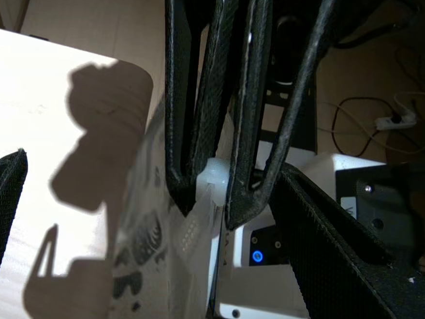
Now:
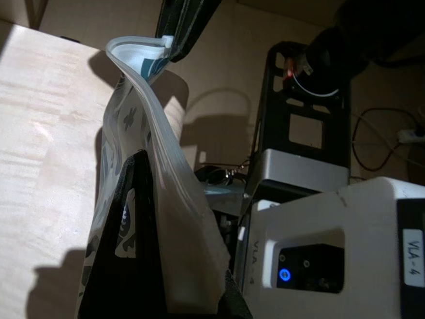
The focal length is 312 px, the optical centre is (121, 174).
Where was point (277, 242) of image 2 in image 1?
[246, 224]
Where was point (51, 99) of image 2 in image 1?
[18, 94]
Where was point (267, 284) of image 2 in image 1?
[238, 264]
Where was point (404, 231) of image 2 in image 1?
[342, 199]
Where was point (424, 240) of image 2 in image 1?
[357, 205]
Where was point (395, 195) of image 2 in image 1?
[334, 167]
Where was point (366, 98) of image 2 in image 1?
[344, 88]
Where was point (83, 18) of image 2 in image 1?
[64, 19]
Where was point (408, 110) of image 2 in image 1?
[384, 98]
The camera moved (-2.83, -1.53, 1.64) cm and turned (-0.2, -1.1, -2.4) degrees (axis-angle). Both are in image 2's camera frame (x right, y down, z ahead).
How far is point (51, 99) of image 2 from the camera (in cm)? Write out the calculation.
Same point in image 1: (18, 94)
Lens distortion: small
Without the rotation = (18, 94) rotated by (0.2, 1.1, 2.4) degrees = (28, 89)
Parallax in x = 28 - 51 = -23 px
Pixels from centre = 28 - 121 = -93 px
Depth = (focal length × move right - pixels from centre × move ahead) / parallax = (312 × (-2.83) - (-93) × 1.64) / (-23) = (-882.96 - (-152.52)) / (-23) = -730.44 / (-23) = 31.8 cm
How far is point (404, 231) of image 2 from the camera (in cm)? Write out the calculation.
Same point in image 1: (342, 199)
Lens distortion: too large to triangulate
Depth by eye ≈ 22.6 cm
